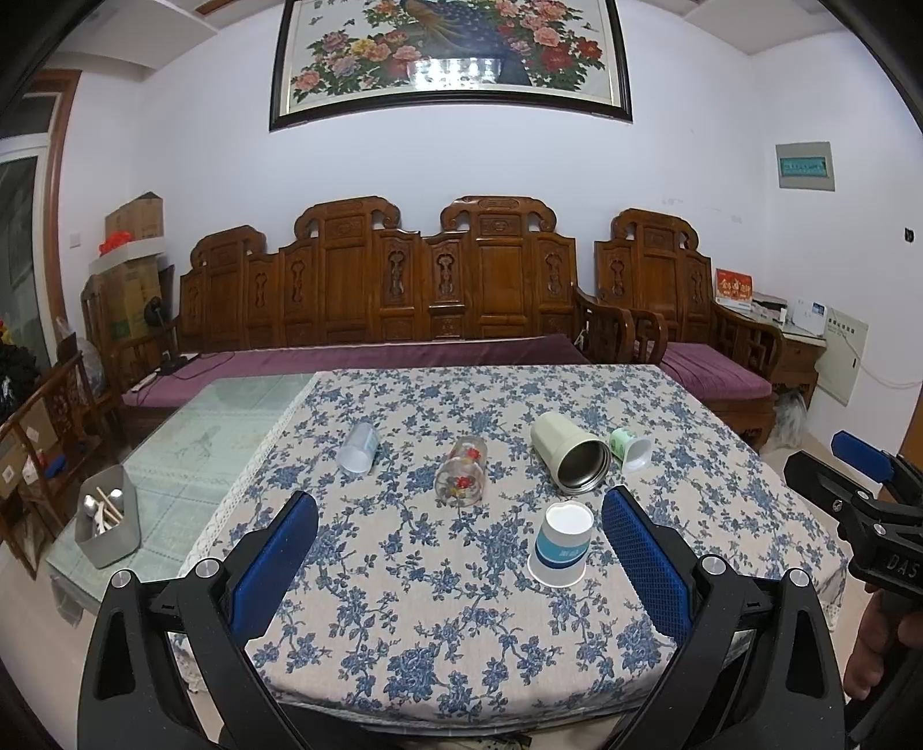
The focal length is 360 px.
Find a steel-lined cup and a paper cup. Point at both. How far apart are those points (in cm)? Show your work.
Steel-lined cup: at (578, 475), depth ≈ 51.2 cm
Paper cup: at (562, 543), depth ≈ 32.5 cm
Offset in the image plane ≈ 8.1 cm
Depth offset = 51.2 − 32.5 = 18.7 cm
Straight-line distance = √(offset in the image plane² + depth offset²) = √(8.1² + 18.7²) = 20.4 cm
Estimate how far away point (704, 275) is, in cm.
147.0
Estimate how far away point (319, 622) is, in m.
0.30
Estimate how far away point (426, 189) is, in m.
1.42
